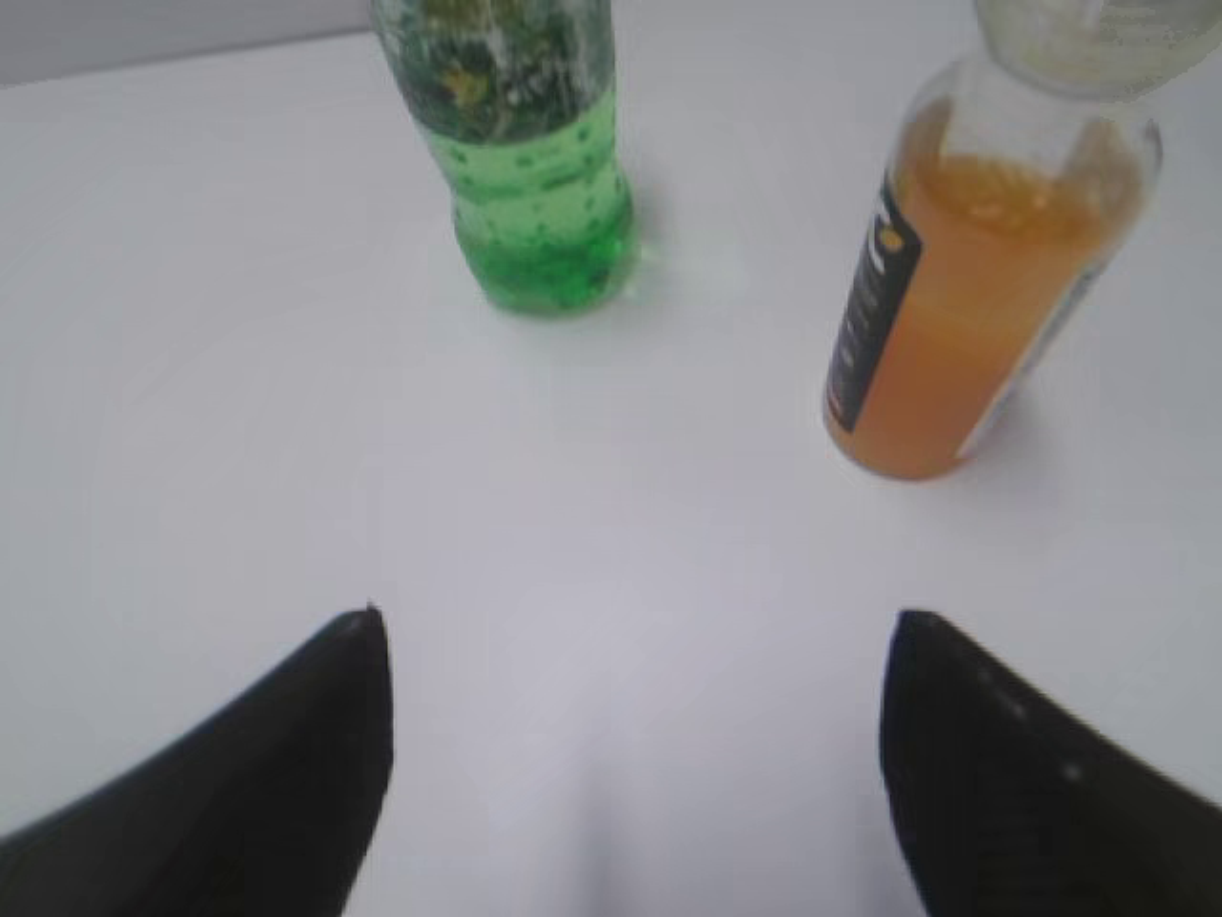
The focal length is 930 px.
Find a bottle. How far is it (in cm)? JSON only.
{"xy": [927, 358], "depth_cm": 21.7}
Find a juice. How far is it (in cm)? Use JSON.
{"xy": [1012, 239], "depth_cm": 17.2}
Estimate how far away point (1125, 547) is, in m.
0.268
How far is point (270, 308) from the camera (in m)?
0.320
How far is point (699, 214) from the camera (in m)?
0.326
